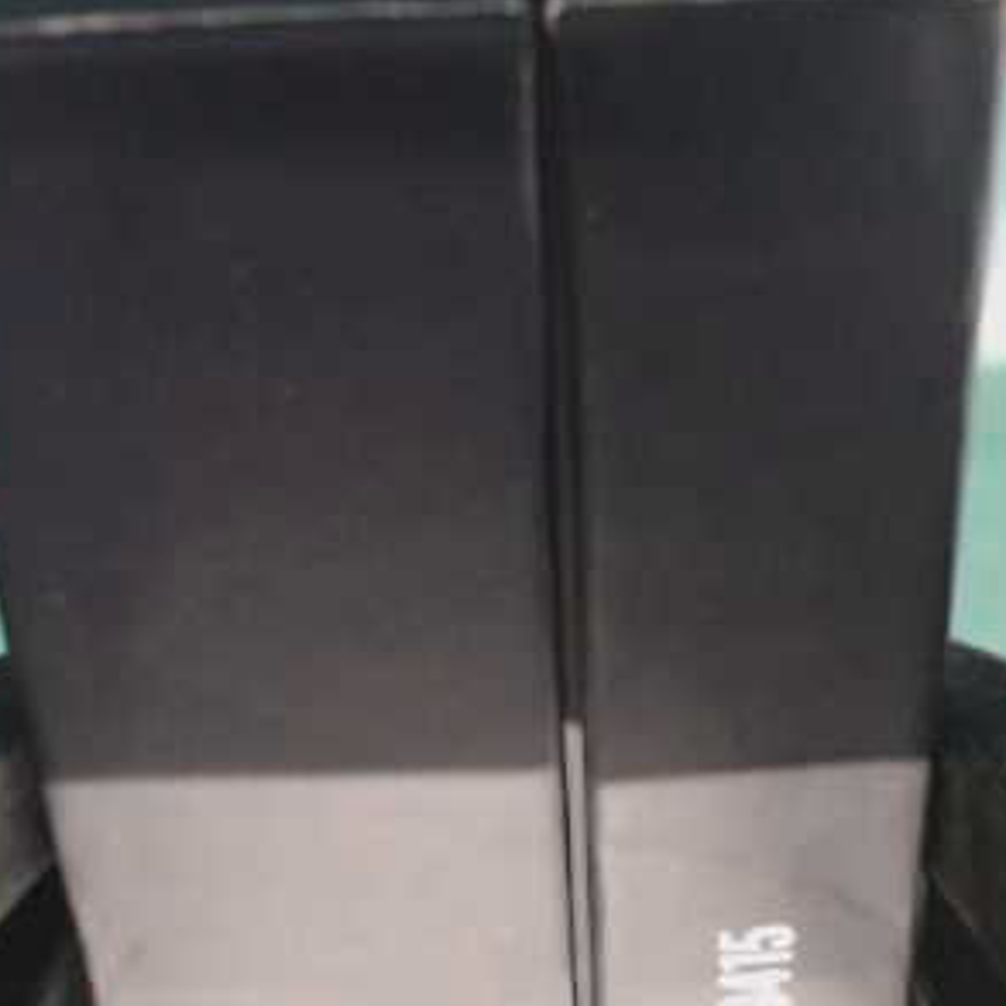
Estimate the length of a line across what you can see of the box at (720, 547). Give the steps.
True size ≈ 2.0 cm
Opposite edges: (582, 555), (952, 536)
Size in pixels = √((952 − 582)² + (555 − 536)²) = 370 px
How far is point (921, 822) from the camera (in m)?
0.13
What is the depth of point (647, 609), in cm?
11.9
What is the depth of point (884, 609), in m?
0.12
